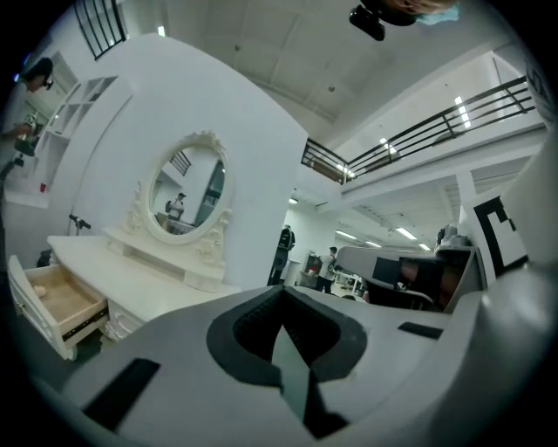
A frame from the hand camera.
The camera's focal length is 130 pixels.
What's the distance between the surface at <305, 119> and the surface at <336, 140> in feet?
4.6 ft
Find the distance between the surface at <312, 242> and the surface at <234, 169>. [feet]
12.4 ft
How far back from the lens is the surface at <346, 219> in feet?
14.2 ft
How far back from the lens is the surface at <312, 242> in feet?
13.7 ft
For the surface at <349, 179> and the surface at <214, 231>, whose distance to the camera is larger?
The surface at <349, 179>
What depth would a depth sensor at the camera report for the surface at <336, 140> in feet?
13.0 ft
